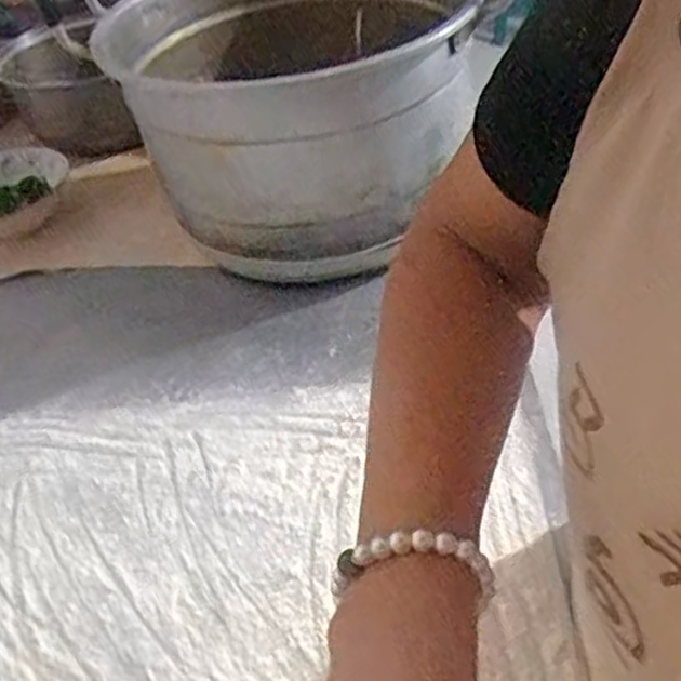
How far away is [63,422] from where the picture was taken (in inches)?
27.09

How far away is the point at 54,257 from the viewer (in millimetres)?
886

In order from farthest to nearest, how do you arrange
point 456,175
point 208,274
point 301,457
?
point 208,274 → point 301,457 → point 456,175

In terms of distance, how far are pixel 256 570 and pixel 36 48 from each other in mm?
826

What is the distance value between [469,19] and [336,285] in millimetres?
266

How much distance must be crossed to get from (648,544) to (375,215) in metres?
0.517

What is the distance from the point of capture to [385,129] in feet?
2.197

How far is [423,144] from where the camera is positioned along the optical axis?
0.710 metres

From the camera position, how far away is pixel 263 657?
1.666 feet

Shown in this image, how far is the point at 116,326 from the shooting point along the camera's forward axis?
772mm

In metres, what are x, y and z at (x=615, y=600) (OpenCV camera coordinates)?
(0.100, 0.094, 0.294)

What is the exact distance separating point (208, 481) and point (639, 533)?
0.420m

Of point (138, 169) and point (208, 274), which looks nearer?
point (208, 274)

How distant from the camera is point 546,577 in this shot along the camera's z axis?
527 millimetres

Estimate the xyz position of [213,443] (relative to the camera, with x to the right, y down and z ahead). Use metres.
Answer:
(-0.098, 0.080, 0.647)

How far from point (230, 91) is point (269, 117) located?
0.120 ft

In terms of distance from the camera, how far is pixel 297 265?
0.757m

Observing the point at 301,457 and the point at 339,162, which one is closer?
the point at 301,457

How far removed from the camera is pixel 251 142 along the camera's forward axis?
0.665 m

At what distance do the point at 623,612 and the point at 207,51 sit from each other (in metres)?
0.756

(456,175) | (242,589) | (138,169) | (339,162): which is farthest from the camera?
(138,169)

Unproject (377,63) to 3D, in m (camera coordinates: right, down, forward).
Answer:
(0.029, -0.214, 0.622)

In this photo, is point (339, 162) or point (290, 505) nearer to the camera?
point (290, 505)
